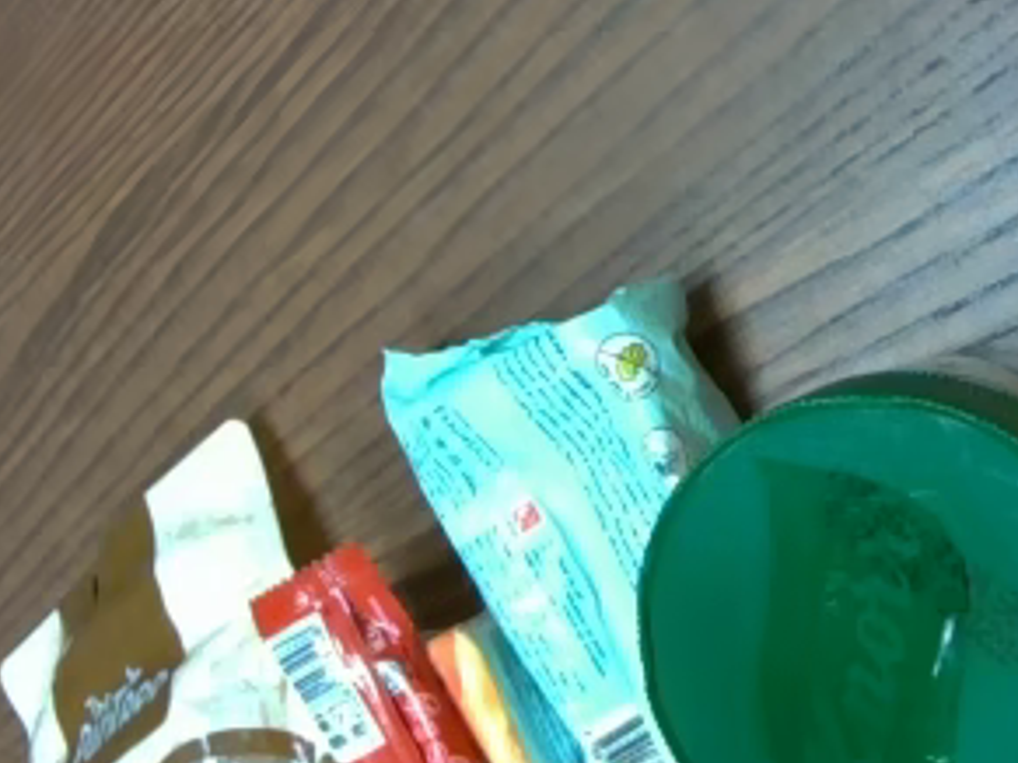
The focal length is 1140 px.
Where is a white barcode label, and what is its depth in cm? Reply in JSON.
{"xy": [309, 659], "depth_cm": 24.9}
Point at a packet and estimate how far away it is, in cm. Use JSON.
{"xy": [557, 418], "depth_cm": 22.3}
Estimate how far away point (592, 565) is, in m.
0.229
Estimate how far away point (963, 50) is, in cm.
20.7
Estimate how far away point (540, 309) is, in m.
0.257
